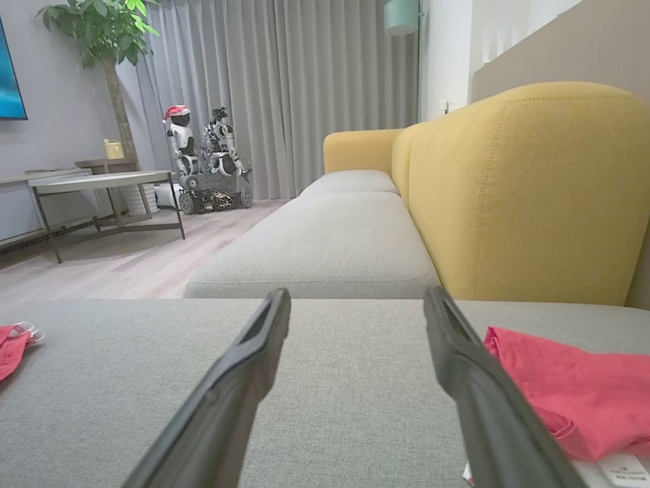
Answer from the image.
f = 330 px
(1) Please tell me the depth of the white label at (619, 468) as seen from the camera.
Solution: 180 mm
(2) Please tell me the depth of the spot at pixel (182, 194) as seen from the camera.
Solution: 3324 mm
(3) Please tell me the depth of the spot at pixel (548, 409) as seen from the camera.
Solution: 214 mm
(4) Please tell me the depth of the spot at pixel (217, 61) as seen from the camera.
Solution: 3674 mm
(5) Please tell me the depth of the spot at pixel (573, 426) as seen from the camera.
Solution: 185 mm
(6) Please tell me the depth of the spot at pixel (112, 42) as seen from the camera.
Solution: 3059 mm
